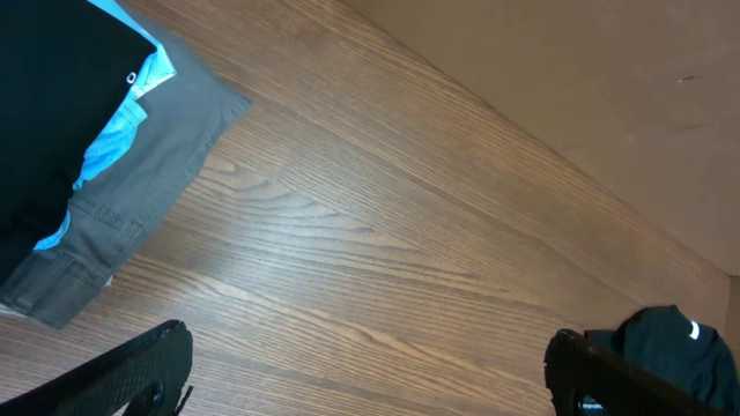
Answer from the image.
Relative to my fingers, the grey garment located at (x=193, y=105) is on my left.
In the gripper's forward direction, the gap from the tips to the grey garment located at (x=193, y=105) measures 0.277 m.
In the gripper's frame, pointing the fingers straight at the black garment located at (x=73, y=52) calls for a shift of 0.213 m to the left and 0.056 m up.
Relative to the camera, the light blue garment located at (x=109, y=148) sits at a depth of 0.309 m.
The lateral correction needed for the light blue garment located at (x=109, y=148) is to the left.
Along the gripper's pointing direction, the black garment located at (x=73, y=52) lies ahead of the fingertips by 0.217 m.
